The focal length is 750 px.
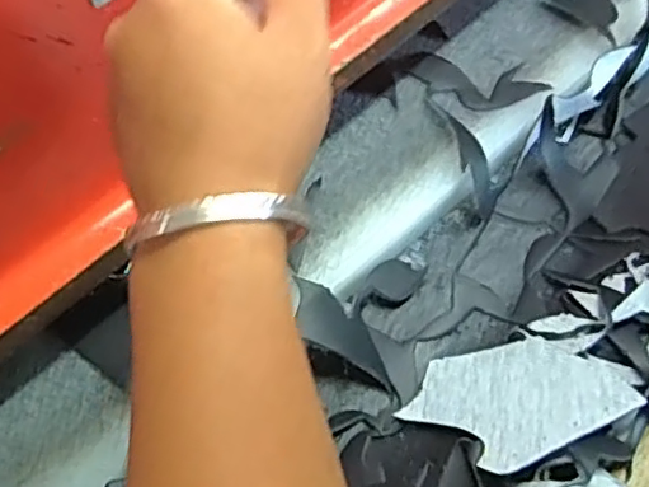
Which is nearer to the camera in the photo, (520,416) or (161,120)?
(161,120)

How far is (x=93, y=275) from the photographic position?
443mm

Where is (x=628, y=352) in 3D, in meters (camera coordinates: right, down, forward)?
(0.195, 0.070, 0.476)

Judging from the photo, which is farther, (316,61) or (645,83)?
(645,83)

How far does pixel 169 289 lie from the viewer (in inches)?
9.24

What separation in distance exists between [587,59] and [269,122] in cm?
40.4

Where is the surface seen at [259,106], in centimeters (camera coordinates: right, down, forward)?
(-2.1, -4.4, 24.9)

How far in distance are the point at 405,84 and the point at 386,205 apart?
103 mm

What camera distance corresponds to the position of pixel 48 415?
465 millimetres

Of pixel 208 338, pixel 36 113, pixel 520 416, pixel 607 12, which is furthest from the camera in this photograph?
pixel 607 12

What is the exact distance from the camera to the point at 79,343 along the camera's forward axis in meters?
0.484

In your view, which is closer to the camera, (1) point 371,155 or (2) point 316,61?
(2) point 316,61

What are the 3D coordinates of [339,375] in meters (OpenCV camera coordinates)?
(0.010, 0.089, 0.505)

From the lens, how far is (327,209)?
52.6 centimetres

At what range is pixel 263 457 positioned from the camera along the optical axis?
0.207 meters

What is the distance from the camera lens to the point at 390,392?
1.621ft

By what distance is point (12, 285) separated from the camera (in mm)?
424

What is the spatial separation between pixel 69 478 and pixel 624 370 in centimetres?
34.9

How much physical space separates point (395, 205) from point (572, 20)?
0.703 feet

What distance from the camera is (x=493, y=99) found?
567 millimetres

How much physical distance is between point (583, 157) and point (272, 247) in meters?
0.411

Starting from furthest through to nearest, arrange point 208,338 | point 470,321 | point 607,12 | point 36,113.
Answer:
point 607,12 > point 470,321 > point 36,113 > point 208,338

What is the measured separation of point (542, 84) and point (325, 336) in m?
0.257
